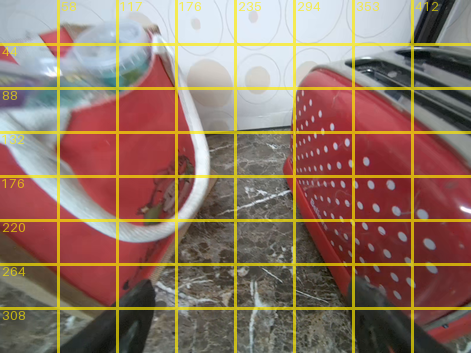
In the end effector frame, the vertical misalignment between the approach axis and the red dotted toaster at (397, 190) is 21 millimeters up.
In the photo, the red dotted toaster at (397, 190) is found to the right of the gripper.
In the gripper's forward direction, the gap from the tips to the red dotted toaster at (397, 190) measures 51 millimeters.
